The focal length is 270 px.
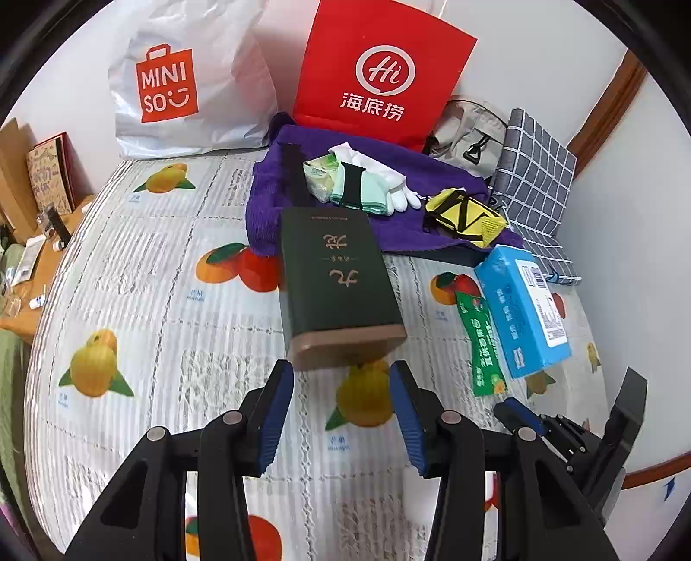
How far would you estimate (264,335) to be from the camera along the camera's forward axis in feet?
0.699

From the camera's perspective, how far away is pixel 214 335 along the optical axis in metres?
0.200

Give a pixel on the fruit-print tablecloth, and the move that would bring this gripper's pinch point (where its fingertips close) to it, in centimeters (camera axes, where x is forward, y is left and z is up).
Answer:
(143, 311), offset (5.8, 17.5, 2.4)

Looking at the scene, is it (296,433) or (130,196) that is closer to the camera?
(296,433)

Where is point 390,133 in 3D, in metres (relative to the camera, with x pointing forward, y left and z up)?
(0.360, -0.079, 0.266)

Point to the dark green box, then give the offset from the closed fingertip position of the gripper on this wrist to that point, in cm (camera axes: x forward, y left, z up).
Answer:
(335, 270), offset (5.5, 0.4, 5.5)

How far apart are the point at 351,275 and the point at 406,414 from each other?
11.6 cm

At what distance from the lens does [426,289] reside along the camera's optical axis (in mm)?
285

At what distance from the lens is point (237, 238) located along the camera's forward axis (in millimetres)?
250

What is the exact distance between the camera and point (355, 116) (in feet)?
1.095

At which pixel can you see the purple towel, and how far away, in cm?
[397, 235], 26.6 cm

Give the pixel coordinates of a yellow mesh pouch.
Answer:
[464, 216]

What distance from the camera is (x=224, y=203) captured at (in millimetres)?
267

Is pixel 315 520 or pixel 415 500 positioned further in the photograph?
pixel 415 500

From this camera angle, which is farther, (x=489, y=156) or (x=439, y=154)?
(x=439, y=154)

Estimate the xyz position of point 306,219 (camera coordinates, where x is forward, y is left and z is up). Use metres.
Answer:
(0.203, 0.027, 0.064)

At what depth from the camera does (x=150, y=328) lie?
0.605 feet

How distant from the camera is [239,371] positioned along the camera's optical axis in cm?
19.3

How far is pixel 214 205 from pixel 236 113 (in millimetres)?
129

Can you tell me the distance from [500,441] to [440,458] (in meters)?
0.023

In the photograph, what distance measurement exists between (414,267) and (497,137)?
32.4 cm
